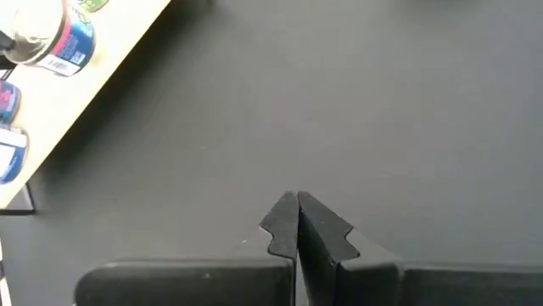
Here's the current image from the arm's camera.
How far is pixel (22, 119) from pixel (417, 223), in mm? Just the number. 492
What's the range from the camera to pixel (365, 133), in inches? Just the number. 8.9
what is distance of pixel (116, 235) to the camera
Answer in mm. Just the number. 316
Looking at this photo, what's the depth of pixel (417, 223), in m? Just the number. 0.194
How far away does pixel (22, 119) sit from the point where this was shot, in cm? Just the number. 37.6
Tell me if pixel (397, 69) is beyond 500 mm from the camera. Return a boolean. false
